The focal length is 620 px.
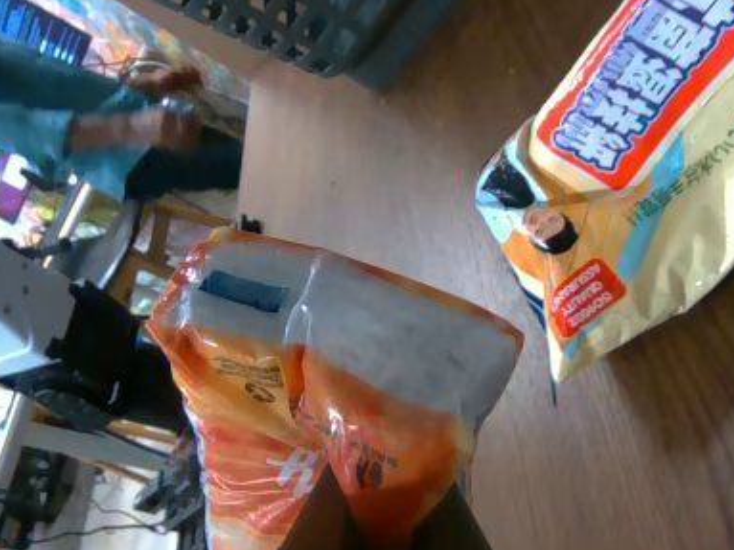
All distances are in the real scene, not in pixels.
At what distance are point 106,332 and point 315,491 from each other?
0.407 m

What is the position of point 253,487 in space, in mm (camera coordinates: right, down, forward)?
(-19, 35, 104)

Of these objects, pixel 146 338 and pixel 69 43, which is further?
pixel 69 43

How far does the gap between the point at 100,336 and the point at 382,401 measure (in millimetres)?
411

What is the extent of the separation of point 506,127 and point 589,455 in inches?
7.74

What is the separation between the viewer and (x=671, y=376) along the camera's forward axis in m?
0.221

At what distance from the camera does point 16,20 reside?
247.8 cm

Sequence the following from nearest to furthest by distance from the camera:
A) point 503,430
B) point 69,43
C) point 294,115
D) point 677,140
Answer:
point 677,140, point 503,430, point 294,115, point 69,43

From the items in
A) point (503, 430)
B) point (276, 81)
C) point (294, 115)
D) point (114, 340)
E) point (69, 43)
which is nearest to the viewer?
point (503, 430)

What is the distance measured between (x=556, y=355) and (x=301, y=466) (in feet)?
0.486

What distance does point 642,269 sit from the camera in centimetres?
21.4

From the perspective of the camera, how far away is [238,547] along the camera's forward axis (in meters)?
0.114

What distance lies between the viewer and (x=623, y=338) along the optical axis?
219 mm

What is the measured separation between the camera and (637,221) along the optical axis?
21.8 cm

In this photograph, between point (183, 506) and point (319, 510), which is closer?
point (319, 510)

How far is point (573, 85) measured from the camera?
0.228 m

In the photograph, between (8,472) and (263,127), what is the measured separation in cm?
113.8

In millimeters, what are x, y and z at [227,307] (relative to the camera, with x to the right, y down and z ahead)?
(-20, 5, 88)

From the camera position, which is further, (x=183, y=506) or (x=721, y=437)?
(x=183, y=506)

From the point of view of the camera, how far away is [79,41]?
2.538 metres

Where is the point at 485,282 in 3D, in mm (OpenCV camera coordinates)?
(62, 4, 324)

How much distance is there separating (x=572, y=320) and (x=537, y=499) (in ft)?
0.264

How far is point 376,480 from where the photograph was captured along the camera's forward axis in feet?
0.249
